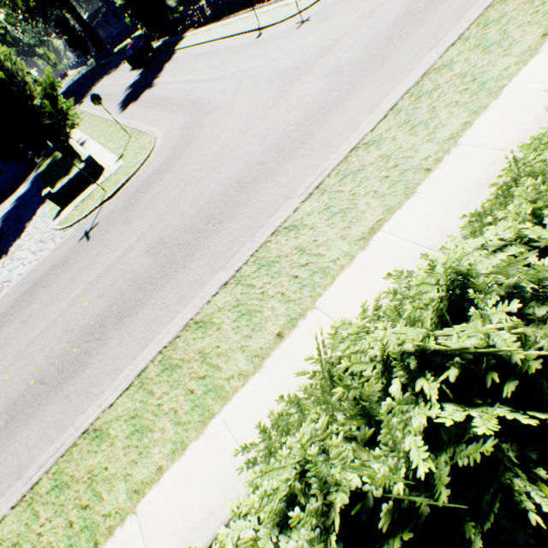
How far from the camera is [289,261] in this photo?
5.27 metres

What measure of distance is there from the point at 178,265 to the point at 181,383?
3.13 meters

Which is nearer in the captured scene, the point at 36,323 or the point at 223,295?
the point at 223,295

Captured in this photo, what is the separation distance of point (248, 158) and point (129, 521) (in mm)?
8398

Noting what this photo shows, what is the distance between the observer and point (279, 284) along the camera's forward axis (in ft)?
16.7

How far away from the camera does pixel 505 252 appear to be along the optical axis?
10.1 feet

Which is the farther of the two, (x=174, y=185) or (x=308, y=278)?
(x=174, y=185)

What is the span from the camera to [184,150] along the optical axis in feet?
35.6

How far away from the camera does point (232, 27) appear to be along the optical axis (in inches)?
737

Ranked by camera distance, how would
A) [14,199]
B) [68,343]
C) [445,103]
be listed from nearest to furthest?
[445,103]
[68,343]
[14,199]

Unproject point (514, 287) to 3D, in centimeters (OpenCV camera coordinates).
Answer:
(224, 12, 255)

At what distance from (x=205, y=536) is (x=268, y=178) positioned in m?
7.04

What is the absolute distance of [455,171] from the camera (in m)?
4.74

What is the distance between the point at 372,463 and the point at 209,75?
18.5 metres

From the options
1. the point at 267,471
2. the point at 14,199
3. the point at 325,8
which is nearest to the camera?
the point at 267,471

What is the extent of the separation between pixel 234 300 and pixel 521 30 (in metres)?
8.46

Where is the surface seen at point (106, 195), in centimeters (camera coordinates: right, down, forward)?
(-715, -335, 1171)

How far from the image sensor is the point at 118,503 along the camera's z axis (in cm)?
417

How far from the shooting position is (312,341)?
4223 mm

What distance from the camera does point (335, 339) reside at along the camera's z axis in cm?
304

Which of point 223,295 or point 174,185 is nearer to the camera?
point 223,295

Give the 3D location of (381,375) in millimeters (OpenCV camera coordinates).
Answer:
(1065, 1006, 2717)

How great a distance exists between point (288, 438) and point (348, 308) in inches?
79.8
